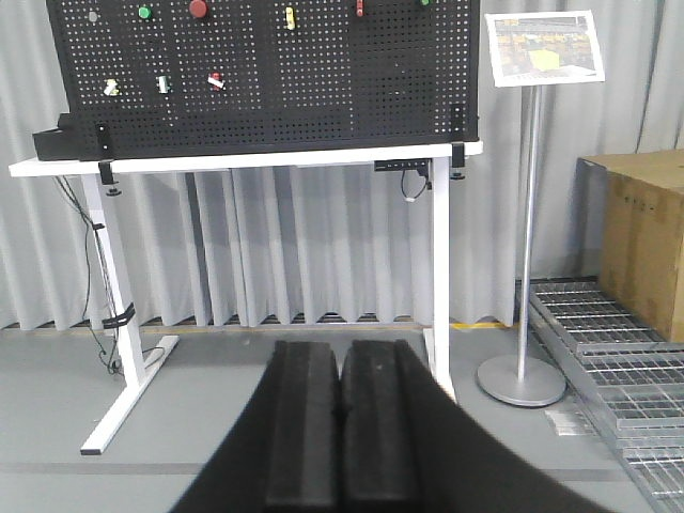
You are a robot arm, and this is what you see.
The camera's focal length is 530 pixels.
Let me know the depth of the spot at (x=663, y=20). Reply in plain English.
1.91 metres from the camera.
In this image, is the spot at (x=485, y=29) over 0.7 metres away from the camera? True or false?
true
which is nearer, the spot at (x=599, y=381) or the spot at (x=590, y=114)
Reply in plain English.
That would be the spot at (x=599, y=381).
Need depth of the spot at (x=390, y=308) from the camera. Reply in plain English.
It's 2.15 metres away.
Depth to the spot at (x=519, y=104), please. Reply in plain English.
Depth: 1.87 metres.
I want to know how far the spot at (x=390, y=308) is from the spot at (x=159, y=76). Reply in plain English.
Around 1.28 metres, point to point.
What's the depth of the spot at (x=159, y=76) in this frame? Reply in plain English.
It's about 1.27 metres away.
